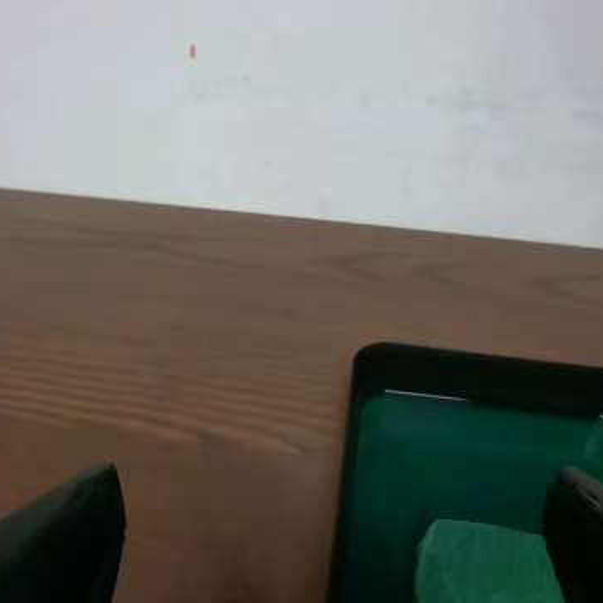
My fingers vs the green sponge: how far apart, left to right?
right: 6.5 cm
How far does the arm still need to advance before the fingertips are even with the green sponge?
9.1 cm
